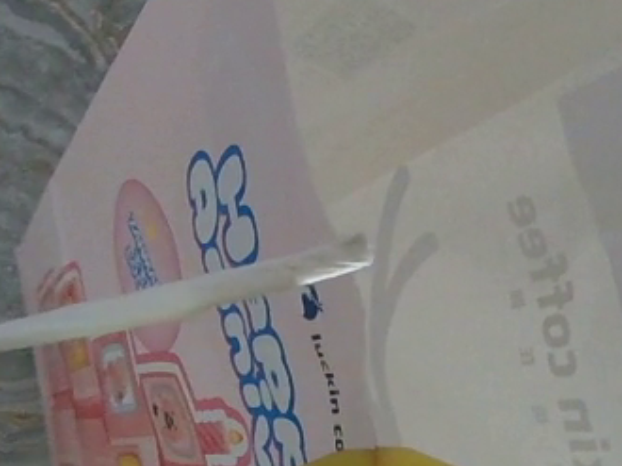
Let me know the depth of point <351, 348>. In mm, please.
98 millimetres

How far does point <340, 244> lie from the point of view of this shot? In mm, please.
98 millimetres

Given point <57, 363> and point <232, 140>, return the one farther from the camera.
point <57, 363>

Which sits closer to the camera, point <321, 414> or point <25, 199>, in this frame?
point <321, 414>

